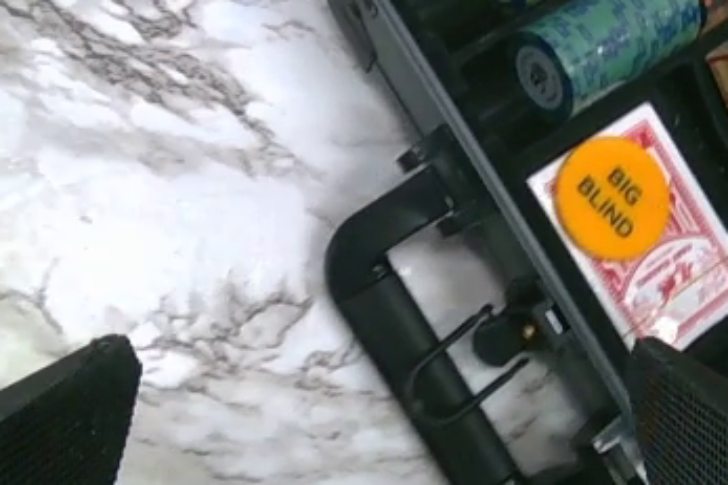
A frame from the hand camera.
How far should the hand move laterally to line up with the yellow button at (613, 200)? Use m. Return JSON. Count left as positive.
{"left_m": -0.083}
Camera-to-yellow button at (613, 200) range? Use m. Return JSON.
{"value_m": 0.319}
